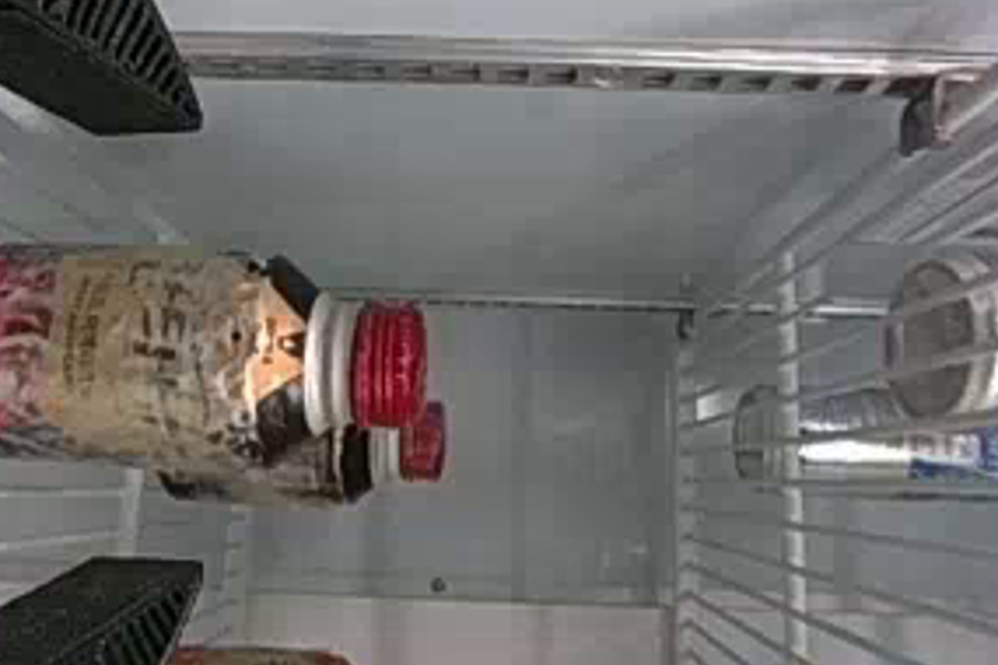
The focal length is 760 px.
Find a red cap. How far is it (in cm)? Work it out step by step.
Location: (390, 351)
Edges: (388, 306), (388, 425)
Apparent size = 425 - 306 = 119 px
True size ~ 3.4 cm
Distance from the camera = focal length * true size / apparent size = 760 * 3.4 / 119 = 21.7 cm
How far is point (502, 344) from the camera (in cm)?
51.5
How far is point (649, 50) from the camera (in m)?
0.210
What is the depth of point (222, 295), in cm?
20.1
